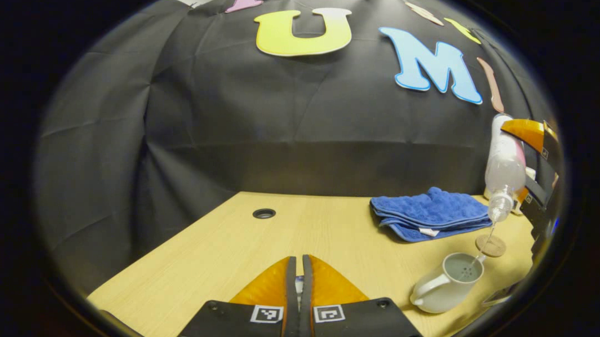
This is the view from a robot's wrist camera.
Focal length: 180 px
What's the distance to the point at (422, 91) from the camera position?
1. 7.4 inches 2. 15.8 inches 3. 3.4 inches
2
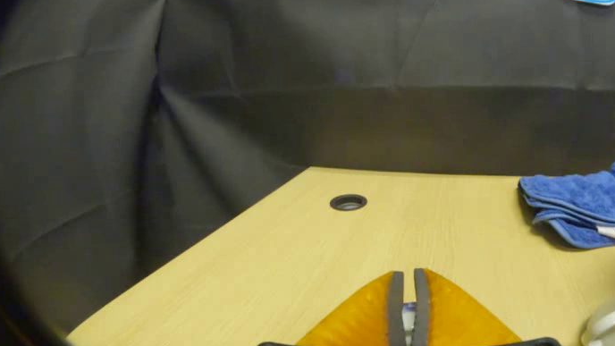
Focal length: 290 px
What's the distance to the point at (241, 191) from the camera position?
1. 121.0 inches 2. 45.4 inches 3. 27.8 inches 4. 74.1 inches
3
